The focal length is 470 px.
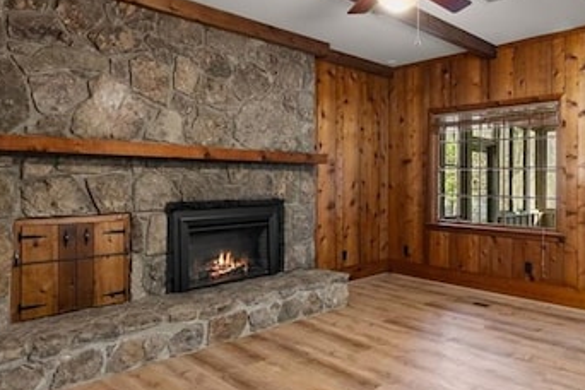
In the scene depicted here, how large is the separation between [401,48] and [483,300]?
9.24 feet

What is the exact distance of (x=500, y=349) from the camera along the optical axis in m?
3.14

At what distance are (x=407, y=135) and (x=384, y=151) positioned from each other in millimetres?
400

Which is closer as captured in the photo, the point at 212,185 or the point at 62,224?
the point at 62,224

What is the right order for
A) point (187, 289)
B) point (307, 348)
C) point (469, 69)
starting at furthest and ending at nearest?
point (469, 69), point (187, 289), point (307, 348)

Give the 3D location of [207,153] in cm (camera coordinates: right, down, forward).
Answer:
(-67, -36, 407)

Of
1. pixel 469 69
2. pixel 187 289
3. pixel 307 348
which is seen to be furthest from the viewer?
pixel 469 69

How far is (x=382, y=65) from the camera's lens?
566 cm

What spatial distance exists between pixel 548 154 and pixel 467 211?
115 cm

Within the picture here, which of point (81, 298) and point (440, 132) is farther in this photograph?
point (440, 132)

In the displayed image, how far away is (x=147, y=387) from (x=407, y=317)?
83.2 inches

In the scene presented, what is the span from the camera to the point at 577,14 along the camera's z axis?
360 centimetres

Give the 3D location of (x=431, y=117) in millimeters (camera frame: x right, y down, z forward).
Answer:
(1699, -943, 5389)

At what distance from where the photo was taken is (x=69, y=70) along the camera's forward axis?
11.8 feet

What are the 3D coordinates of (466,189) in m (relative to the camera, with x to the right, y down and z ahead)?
(2.05, -0.07, 5.20)

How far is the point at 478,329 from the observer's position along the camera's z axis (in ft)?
11.8

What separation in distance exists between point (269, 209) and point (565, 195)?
2.87 metres

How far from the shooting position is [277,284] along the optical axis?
4.16 metres

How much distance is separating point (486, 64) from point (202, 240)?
3444 millimetres

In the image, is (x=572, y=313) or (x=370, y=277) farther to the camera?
(x=370, y=277)

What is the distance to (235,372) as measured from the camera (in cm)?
309

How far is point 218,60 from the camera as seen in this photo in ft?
14.1

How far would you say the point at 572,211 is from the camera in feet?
13.4
